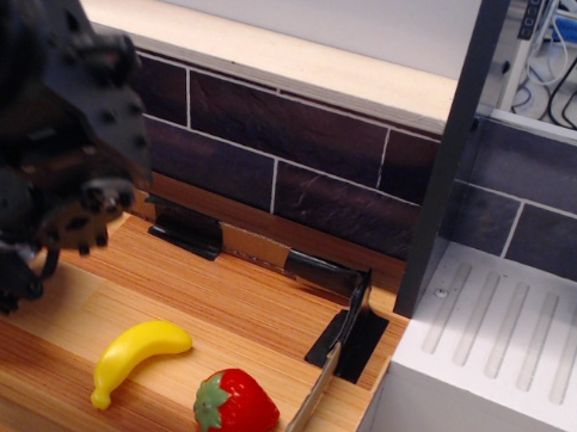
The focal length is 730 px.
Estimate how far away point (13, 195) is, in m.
0.278
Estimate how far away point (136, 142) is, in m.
0.244
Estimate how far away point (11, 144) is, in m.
0.223
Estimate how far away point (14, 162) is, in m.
0.229
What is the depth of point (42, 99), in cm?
19.8
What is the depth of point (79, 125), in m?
0.219
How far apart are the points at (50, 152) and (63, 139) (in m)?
0.006
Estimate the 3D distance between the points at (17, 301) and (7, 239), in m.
0.077
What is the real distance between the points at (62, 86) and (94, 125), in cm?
1.8
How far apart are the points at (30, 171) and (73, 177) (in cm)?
1.5
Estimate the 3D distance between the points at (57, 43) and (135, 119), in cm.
5.0
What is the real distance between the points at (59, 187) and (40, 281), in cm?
11.9
